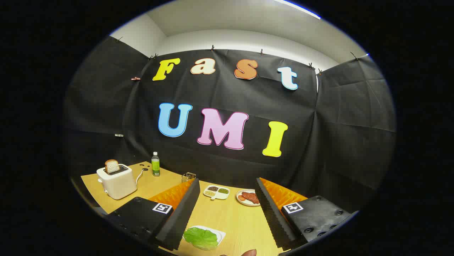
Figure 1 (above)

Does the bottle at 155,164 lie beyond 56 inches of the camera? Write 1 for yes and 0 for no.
0
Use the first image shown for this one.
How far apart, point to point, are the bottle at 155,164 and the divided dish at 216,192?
19.2 inches
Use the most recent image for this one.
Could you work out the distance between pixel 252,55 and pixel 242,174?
46.5 inches
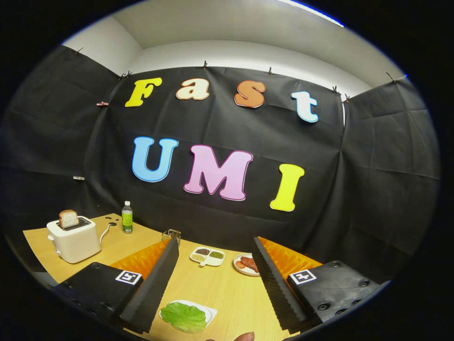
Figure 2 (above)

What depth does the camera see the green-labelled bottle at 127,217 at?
26.7 inches
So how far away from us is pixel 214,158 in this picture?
33.7 inches
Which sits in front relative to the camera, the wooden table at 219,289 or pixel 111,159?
the wooden table at 219,289
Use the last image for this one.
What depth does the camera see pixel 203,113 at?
34.7 inches
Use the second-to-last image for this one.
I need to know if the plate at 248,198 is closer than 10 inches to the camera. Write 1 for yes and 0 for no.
0
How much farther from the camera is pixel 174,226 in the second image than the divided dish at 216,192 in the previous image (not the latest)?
8.1 inches
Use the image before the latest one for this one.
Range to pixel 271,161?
32.3 inches
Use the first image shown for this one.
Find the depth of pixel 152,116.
35.4 inches
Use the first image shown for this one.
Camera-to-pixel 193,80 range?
34.2 inches
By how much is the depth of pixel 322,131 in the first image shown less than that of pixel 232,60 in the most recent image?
7.4 inches
